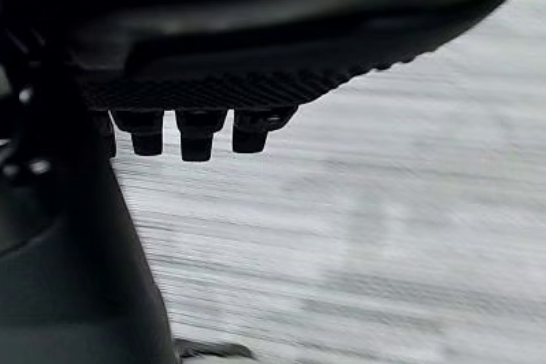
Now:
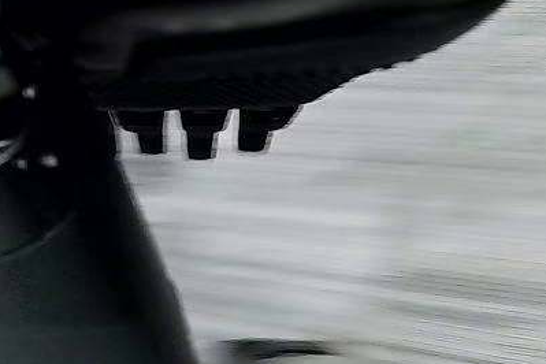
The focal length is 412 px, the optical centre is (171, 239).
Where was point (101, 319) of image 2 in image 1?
on the gripper
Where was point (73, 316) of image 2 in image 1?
on the gripper
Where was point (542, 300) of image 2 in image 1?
[442, 304]
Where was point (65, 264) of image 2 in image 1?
on the gripper
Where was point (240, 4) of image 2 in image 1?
on the gripper
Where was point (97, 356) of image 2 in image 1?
on the gripper
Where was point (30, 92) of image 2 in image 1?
on the gripper
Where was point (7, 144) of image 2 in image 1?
on the gripper
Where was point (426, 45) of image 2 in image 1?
on the gripper
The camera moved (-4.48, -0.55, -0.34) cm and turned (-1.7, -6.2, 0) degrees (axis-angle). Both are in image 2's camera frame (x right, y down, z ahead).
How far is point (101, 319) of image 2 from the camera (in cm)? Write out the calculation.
Match in image 1: it moves with the camera, so can't triangulate
Depth by eye: about 6.3 cm
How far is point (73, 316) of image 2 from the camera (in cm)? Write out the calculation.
Match in image 1: it moves with the camera, so can't triangulate
Depth by eye: about 6.1 cm
